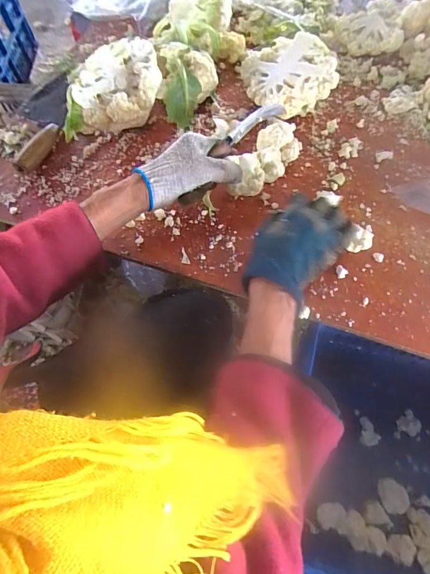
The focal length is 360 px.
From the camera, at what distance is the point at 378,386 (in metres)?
0.754

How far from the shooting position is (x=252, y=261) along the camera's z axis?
408 millimetres

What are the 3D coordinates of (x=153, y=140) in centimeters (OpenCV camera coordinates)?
(-9.9, -23.8, 58.3)

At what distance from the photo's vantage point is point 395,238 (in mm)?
495

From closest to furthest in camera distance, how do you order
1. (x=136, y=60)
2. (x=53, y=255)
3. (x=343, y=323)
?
1. (x=53, y=255)
2. (x=343, y=323)
3. (x=136, y=60)

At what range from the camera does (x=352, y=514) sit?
2.047ft

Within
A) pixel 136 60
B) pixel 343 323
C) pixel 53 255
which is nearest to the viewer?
pixel 53 255

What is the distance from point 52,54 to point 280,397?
4.738ft

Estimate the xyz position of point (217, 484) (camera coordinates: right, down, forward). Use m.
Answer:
(0.001, 0.092, 0.168)

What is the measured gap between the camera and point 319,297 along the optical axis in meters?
0.461

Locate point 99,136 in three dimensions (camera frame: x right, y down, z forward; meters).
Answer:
(-0.189, -0.246, 0.588)

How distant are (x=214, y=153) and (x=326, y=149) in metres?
0.207

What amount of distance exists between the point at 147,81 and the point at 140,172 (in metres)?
0.191

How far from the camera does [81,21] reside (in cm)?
81.3

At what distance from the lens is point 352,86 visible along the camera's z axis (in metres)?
0.634

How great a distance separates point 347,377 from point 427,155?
1.476 ft

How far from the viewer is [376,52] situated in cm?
64.7

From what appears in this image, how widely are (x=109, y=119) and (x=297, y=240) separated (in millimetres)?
339

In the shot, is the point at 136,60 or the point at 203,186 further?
the point at 136,60

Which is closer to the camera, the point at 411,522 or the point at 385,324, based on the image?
the point at 385,324

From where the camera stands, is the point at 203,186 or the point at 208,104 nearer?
the point at 203,186

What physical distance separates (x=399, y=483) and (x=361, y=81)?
0.714m

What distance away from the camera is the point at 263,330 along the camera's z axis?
0.366 metres
